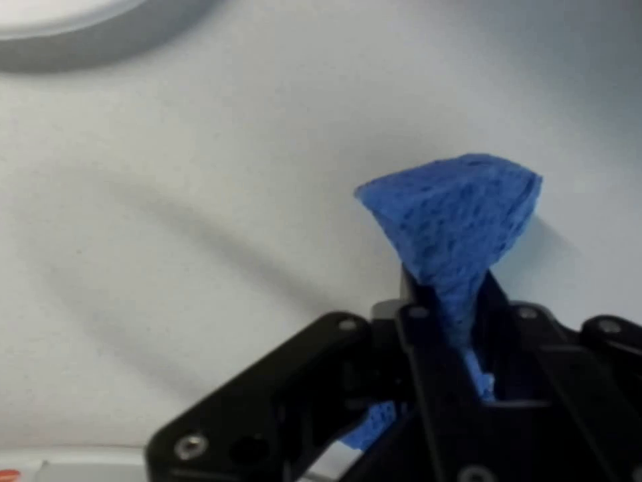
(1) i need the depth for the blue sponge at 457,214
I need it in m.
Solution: 0.137 meters
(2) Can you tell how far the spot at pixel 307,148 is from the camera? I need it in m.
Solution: 0.172 meters
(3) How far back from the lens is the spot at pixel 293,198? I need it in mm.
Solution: 172 millimeters
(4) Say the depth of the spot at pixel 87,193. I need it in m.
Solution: 0.159 meters
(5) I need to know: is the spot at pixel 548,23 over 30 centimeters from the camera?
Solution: no
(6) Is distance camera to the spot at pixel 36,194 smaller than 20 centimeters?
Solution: yes
